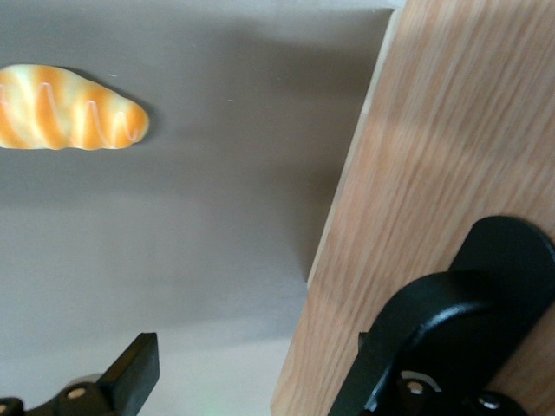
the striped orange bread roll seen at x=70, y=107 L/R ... Left
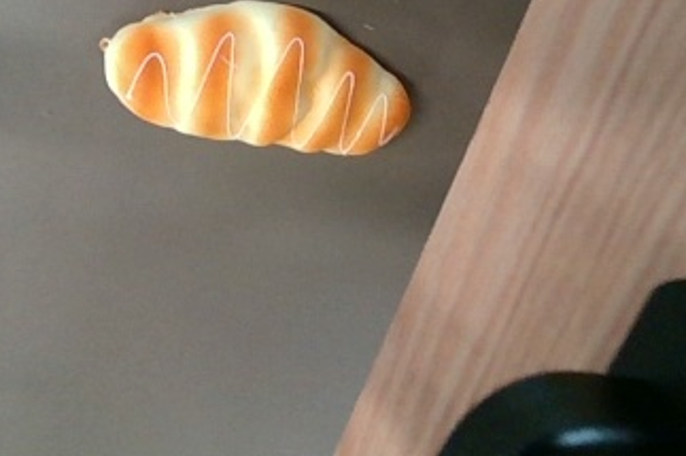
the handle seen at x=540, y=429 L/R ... Right
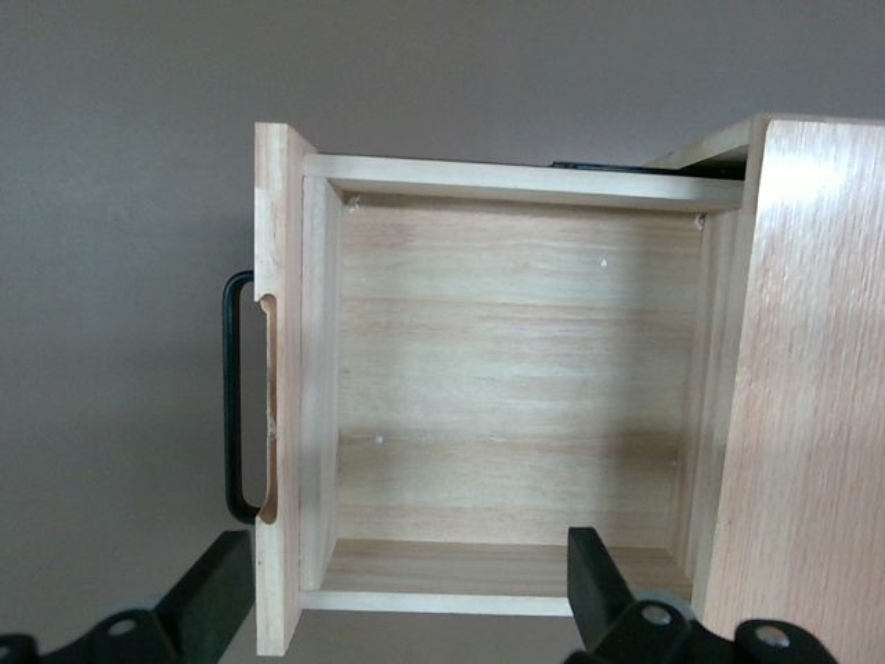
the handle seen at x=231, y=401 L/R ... Left
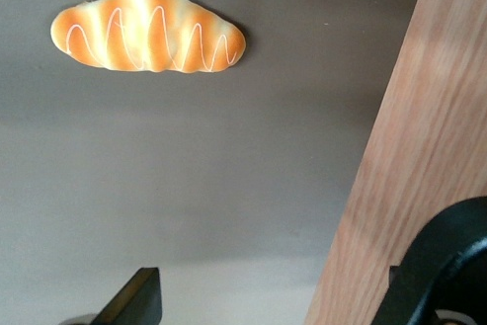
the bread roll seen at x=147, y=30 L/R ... Left
